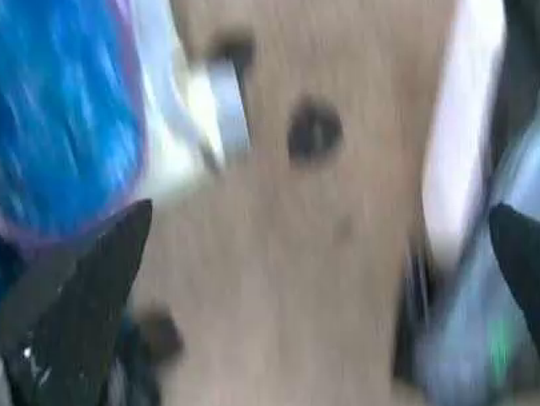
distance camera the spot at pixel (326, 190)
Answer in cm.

47.0 cm

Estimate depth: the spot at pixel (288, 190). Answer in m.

0.475 m

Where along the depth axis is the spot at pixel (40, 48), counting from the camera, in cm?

38.4 cm

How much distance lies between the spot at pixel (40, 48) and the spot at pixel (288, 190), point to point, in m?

0.256 m

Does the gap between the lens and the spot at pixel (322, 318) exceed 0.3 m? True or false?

True

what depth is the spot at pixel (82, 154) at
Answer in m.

0.390 m

